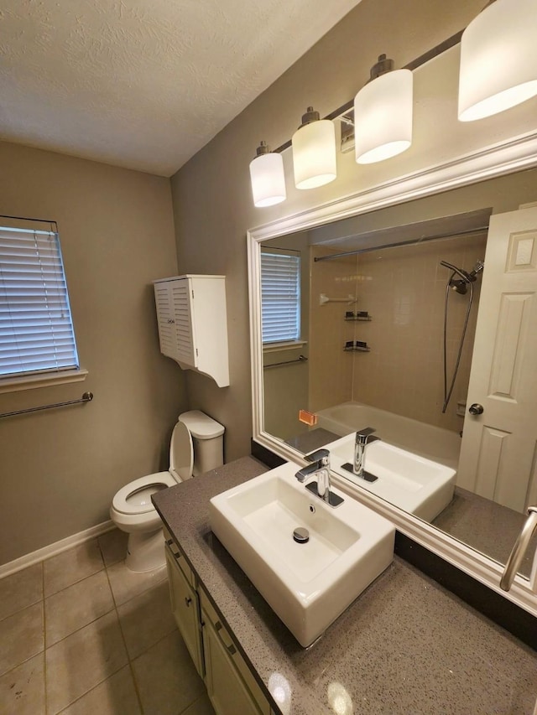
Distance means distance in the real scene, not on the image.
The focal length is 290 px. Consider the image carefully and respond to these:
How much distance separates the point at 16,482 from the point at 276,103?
2.39 m

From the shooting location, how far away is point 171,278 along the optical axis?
5.42ft

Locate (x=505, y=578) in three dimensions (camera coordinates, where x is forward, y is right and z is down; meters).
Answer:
(0.46, 0.38, 0.36)

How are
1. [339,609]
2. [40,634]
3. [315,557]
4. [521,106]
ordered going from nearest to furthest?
[521,106]
[339,609]
[315,557]
[40,634]

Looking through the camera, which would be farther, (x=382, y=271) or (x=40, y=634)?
(x=40, y=634)

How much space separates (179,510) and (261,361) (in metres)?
0.73

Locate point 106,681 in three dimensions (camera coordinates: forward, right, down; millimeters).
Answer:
(1258, -713, 1425)

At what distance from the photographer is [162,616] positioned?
1.53 metres

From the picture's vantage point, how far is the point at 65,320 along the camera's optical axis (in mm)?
1777

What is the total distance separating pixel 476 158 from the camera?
657 mm

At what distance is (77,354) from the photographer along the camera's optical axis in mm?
1817

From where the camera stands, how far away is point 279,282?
1362 millimetres

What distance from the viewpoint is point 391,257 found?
1003mm

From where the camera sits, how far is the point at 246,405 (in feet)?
5.19

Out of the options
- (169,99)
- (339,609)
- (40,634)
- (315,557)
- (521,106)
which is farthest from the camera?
(40,634)

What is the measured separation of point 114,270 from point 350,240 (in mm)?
1542

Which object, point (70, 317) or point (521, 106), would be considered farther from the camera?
point (70, 317)

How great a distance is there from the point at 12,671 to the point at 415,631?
1.80m

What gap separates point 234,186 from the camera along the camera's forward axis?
1.40 meters

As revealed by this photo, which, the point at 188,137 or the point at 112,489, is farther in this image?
the point at 112,489

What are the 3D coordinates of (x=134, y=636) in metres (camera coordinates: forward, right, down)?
(1.44, -0.67, 1.40)

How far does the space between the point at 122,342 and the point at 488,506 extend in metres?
2.05

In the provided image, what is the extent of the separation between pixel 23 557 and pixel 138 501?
768 mm
